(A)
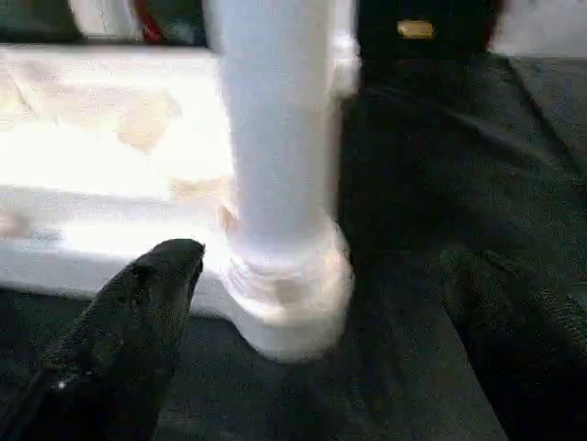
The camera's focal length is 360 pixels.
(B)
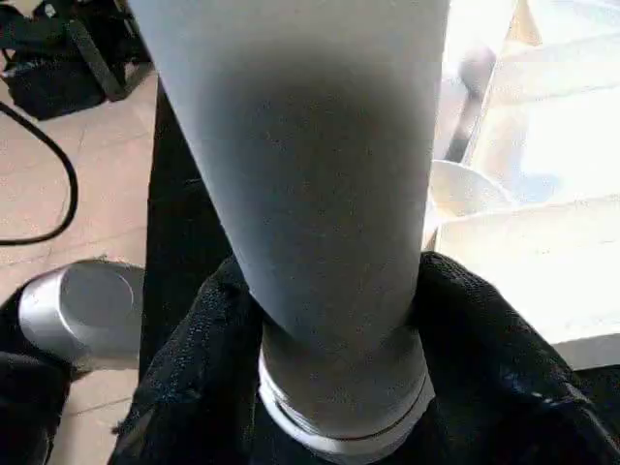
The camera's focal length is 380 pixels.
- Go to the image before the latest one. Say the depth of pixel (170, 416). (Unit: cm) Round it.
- 18cm.
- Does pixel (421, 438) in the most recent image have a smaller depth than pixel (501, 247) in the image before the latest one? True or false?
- True.
